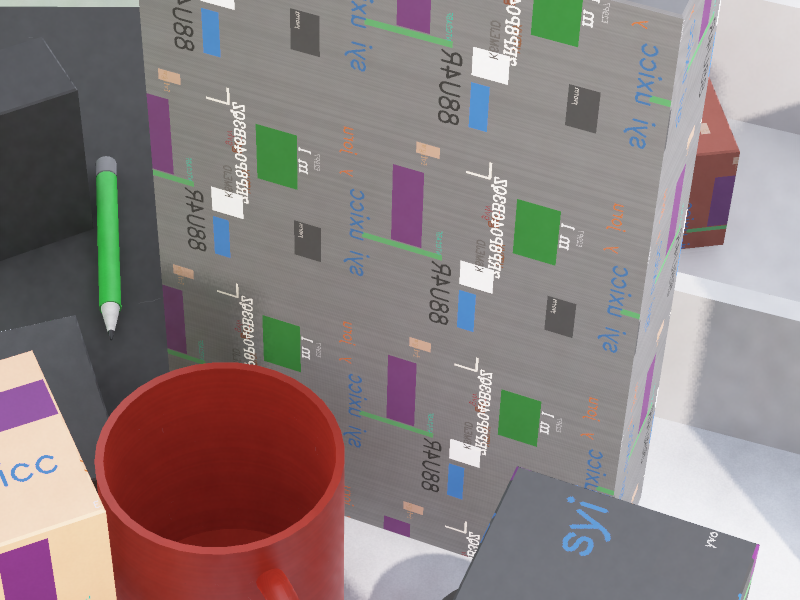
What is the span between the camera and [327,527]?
29.51 inches

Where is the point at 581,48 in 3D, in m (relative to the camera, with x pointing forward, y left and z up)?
(0.651, -0.054, 0.075)

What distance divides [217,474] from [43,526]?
0.21 meters

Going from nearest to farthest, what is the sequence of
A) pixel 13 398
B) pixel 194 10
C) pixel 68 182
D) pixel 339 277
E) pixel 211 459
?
1. pixel 13 398
2. pixel 194 10
3. pixel 339 277
4. pixel 211 459
5. pixel 68 182

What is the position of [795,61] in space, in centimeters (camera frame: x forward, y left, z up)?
(99.0, -18.0, 10.9)

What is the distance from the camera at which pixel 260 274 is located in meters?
0.78

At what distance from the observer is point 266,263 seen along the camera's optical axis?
0.77 meters

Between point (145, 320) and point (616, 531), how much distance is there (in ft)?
1.25

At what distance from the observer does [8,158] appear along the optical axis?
3.006 ft

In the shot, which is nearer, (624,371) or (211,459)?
(624,371)

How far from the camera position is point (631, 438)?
78.9 cm

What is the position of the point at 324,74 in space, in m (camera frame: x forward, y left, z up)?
(0.699, 0.024, 0.072)

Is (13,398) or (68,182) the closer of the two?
(13,398)

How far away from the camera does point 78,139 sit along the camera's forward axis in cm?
92.9

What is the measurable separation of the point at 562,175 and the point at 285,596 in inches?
6.67

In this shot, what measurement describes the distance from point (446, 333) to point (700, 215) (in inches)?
8.87

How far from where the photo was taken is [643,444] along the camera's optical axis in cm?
82.7

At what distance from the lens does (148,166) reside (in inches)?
39.32

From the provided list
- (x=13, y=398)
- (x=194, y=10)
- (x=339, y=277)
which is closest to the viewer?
(x=13, y=398)

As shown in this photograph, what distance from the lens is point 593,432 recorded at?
0.77 m

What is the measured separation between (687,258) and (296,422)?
0.24m

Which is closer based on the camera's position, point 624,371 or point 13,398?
point 13,398

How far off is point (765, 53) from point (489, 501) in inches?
11.39
